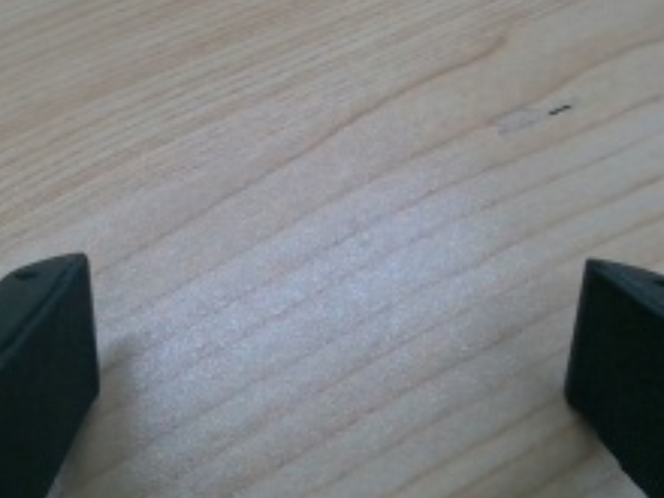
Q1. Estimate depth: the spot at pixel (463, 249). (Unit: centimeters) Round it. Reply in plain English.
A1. That's 12 cm.

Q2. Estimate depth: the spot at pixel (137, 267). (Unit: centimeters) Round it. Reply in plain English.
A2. That's 11 cm.

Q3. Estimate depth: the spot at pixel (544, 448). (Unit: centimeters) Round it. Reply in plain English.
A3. That's 10 cm.

